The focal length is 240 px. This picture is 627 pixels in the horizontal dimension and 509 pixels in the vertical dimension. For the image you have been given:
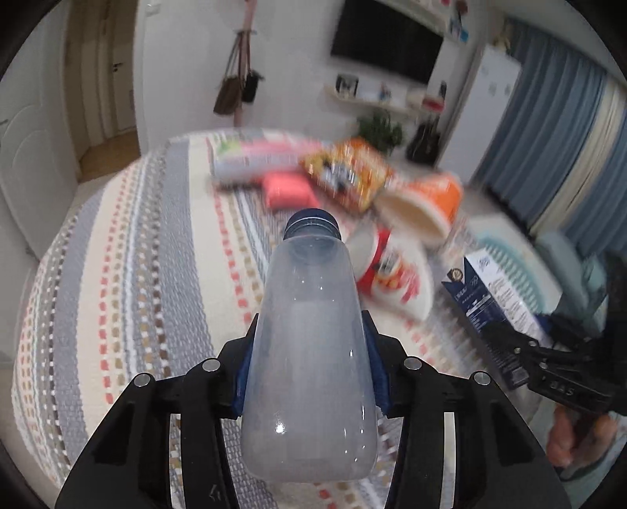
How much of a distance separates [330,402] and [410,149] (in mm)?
2739

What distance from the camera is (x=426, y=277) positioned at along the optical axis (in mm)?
191

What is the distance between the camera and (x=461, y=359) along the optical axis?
0.583 feet

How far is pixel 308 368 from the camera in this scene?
77 millimetres

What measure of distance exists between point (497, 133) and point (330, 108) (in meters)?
1.948

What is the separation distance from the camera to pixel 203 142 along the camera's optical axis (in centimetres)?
31.4

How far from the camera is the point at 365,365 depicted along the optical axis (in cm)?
8.2

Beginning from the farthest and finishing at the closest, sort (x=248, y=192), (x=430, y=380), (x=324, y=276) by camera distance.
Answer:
(x=248, y=192)
(x=324, y=276)
(x=430, y=380)

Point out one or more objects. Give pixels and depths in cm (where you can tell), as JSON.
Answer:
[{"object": "pink tissue pack", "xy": [255, 157], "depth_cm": 23.6}, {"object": "clear plastic bottle", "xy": [310, 313]}]

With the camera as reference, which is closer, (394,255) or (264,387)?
(264,387)

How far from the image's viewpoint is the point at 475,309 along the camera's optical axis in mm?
172

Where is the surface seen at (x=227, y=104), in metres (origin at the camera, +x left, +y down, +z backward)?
(0.487, -0.878, -1.094)

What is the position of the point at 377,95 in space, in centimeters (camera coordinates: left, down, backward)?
(-55.8, -142.3, -168.8)

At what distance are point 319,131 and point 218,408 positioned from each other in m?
2.064

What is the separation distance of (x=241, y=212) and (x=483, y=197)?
116.69 inches

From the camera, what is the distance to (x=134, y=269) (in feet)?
0.569

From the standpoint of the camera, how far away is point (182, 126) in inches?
51.94

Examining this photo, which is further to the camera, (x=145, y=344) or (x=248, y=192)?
(x=248, y=192)
